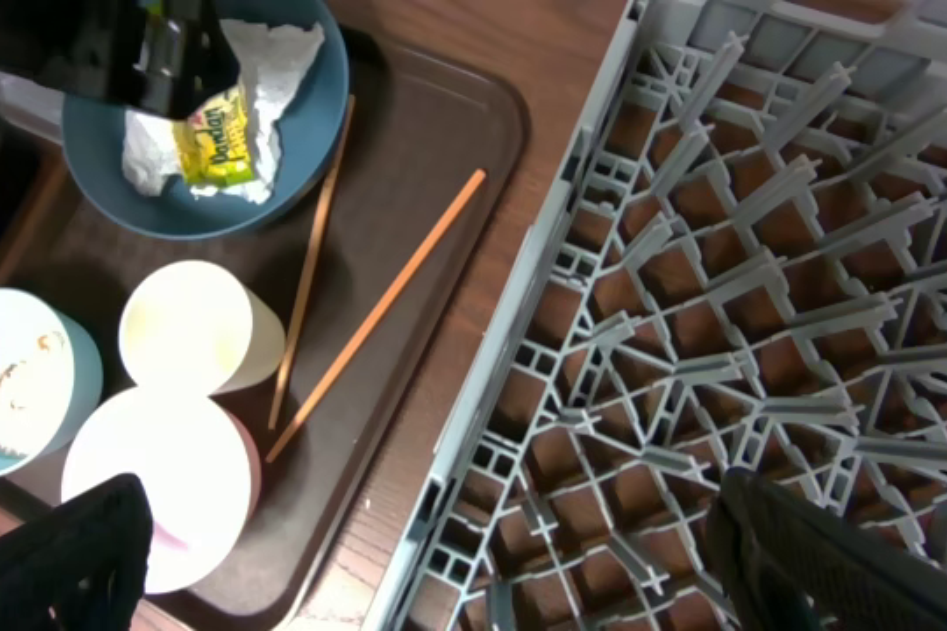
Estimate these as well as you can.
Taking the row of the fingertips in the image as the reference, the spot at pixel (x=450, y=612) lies below it.
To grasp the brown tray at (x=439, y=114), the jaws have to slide right.
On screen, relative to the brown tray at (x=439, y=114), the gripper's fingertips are lower.
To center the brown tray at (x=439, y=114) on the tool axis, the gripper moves 1.0 cm to the right and 3.1 cm up.
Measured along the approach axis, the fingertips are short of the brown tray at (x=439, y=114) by 35.5 cm.
